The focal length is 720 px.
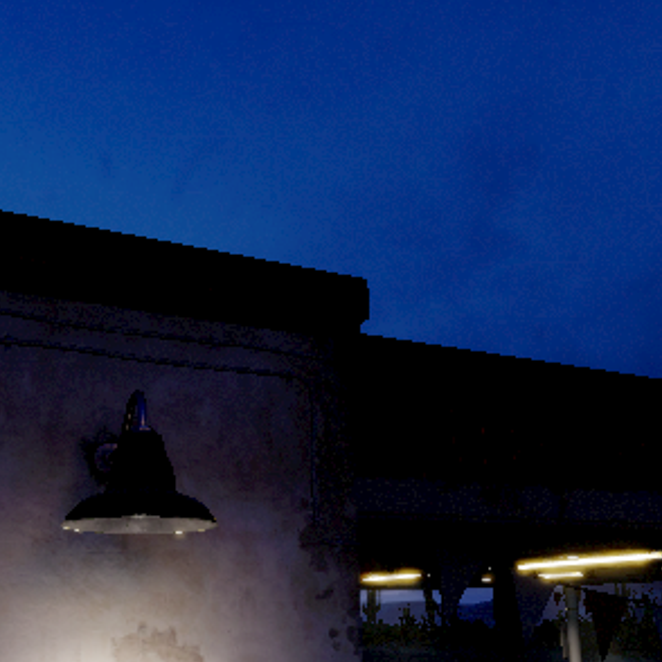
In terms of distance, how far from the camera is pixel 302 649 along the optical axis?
2639 mm

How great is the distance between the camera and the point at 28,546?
2.32m

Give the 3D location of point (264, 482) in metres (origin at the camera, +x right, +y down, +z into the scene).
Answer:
(-0.27, 0.61, 2.82)

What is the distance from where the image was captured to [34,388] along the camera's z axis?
8.31ft

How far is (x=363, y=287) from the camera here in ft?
10.7

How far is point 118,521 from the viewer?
219cm

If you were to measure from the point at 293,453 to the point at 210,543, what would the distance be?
0.52 meters

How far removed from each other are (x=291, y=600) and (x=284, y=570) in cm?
12

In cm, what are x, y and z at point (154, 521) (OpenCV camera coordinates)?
(-57, 61, 223)

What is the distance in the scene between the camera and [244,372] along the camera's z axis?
2934 millimetres

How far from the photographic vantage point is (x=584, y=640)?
45.4 m

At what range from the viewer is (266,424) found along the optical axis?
2.91 metres

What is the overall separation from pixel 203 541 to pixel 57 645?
2.10ft

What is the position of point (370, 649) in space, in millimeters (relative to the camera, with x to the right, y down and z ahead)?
(3515, 28058, 59693)

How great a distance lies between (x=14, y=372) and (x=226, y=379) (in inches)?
31.5

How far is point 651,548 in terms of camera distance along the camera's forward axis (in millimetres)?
7995
